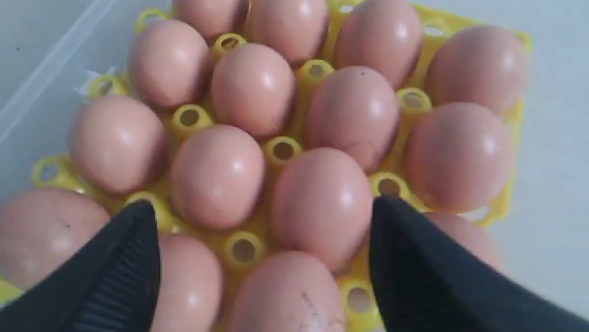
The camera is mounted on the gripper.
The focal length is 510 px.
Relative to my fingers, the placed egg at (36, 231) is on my left.
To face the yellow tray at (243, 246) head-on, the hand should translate 0.2 inches left and 2.3 inches down.
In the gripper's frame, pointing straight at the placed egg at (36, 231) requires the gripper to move down.
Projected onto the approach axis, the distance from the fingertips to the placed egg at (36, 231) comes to 2.5 inches.
